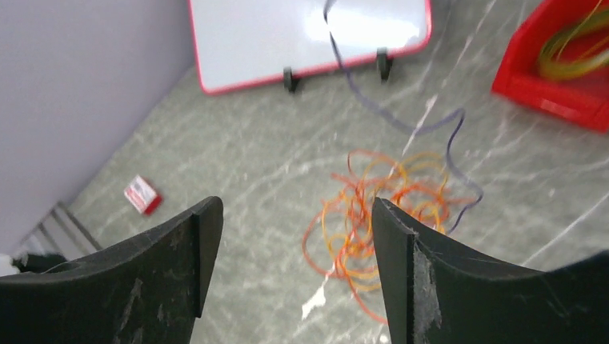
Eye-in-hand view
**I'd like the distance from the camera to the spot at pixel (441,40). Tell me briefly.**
The spot at pixel (441,40) sits 0.507 m from the camera.

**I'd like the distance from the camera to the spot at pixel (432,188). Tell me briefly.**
The spot at pixel (432,188) sits 0.399 m from the camera.

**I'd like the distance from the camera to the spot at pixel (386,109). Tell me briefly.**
The spot at pixel (386,109) sits 0.481 m from the camera.

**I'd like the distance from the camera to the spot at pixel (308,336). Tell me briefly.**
The spot at pixel (308,336) sits 0.368 m from the camera.

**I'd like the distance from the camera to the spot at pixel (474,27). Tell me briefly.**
The spot at pixel (474,27) sits 0.497 m from the camera.

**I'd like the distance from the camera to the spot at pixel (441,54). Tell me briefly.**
The spot at pixel (441,54) sits 0.494 m from the camera.

